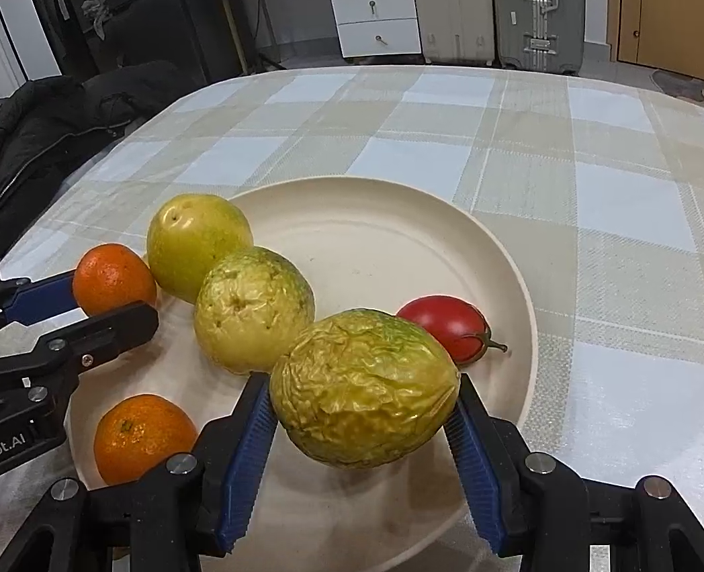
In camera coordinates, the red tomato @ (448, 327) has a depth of 14 centimetres.
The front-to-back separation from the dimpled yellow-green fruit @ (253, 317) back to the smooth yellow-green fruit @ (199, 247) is 3 centimetres.
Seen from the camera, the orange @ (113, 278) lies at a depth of 15 centimetres.
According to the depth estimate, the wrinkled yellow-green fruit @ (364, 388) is 9 centimetres from the camera.
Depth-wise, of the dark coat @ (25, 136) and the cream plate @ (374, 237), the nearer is the cream plate.
